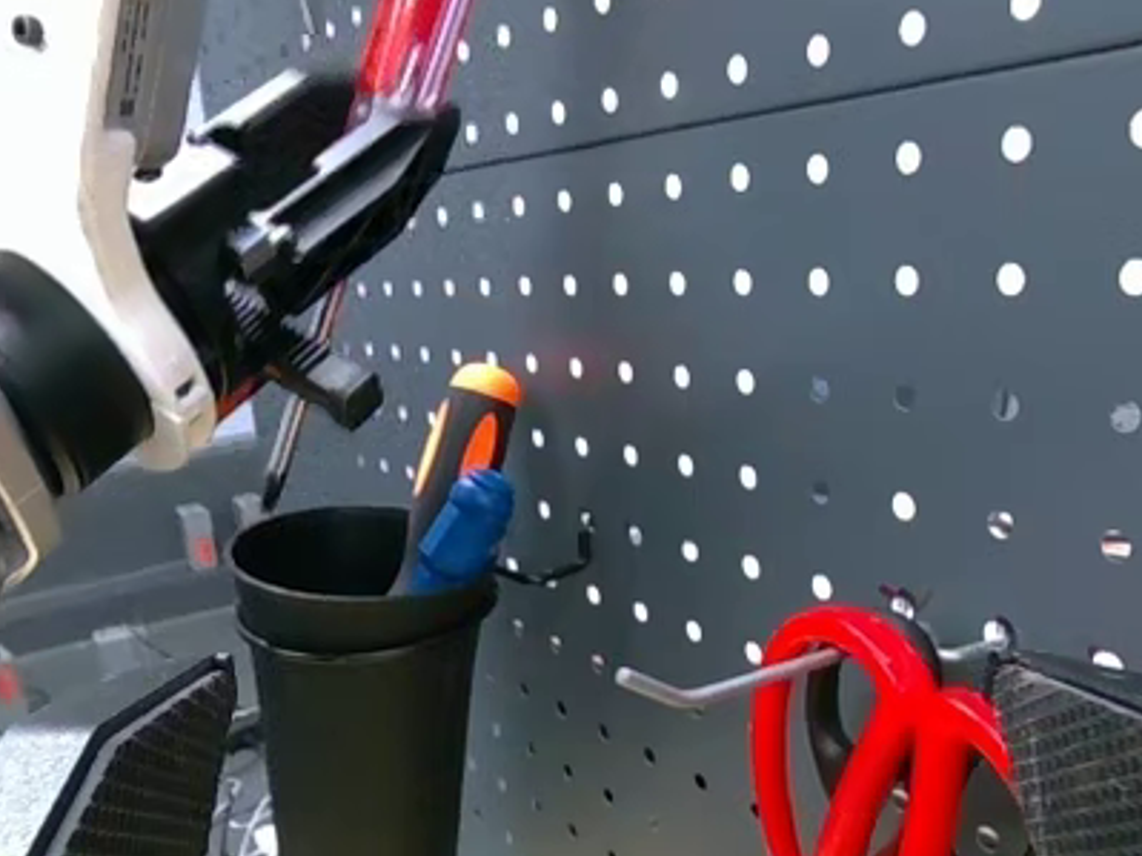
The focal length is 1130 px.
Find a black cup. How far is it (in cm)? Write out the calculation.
Pixel: (359, 668)
Endpoints: (263, 720), (468, 699)
Apparent span = sqrt((468 - 263)^2 + (720 - 699)^2) = 206 px
Real span ≈ 6.3 cm
Distance = focal length * real span / apparent span = 1130 * 6.3 / 206 = 34.6 cm
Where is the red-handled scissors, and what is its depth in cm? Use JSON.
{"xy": [925, 728], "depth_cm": 22.3}
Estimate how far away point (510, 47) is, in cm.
32.5
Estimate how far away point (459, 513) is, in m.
0.326
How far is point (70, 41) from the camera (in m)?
0.180
